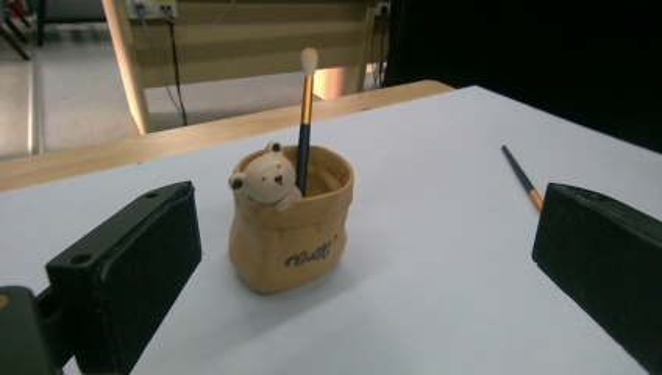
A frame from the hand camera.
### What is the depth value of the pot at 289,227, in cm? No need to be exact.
20 cm

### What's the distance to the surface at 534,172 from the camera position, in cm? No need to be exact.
40 cm

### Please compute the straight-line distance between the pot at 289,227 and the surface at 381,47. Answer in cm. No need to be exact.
191 cm

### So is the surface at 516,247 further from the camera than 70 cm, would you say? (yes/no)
No

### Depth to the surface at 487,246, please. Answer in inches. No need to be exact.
11 in

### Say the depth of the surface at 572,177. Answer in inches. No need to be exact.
16 in

